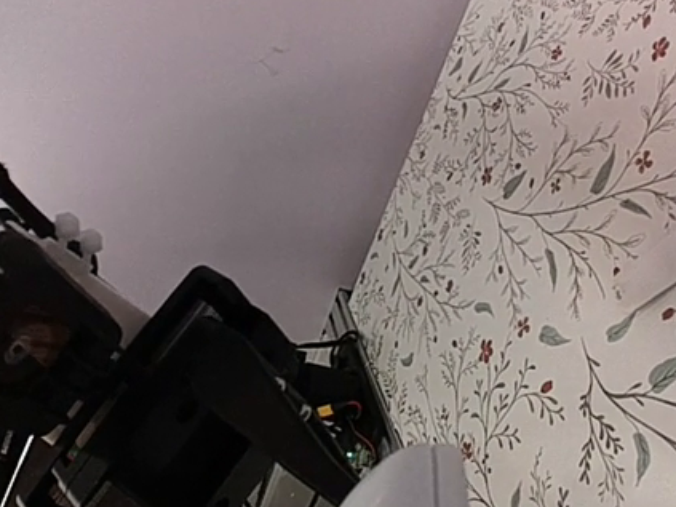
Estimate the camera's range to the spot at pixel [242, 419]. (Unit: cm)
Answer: 14.1 cm
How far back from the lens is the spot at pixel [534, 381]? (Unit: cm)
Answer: 33.1 cm
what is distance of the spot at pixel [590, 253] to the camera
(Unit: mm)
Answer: 314 mm
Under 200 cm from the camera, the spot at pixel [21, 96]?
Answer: yes
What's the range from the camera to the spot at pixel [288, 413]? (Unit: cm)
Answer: 14.0 cm
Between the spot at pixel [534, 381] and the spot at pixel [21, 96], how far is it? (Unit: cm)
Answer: 70.7 cm
